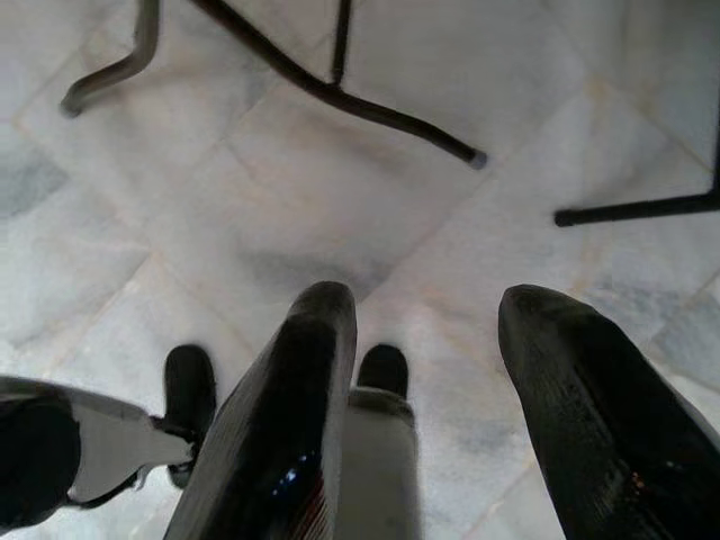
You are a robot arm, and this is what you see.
Prompt: Can you tell how far the spot at (x=471, y=393) is from the camera? [centimeters] Tell me briefly.
Response: Roughly 63.7 centimetres.

Prompt: How far does the spot at (x=30, y=353) lie from the point of view of this shot? [centimeters] Tell me briefly.
Response: The camera is 67.2 centimetres from the spot at (x=30, y=353).

Prompt: Does the spot at (x=609, y=338) lie farther from the camera than the spot at (x=471, y=368)?
Response: Nope.

Prompt: Tell me how far into the scene the spot at (x=245, y=198) sits, measured from the camera. [centimeters] Tell me briefly.
Response: The camera is 67.8 centimetres from the spot at (x=245, y=198).

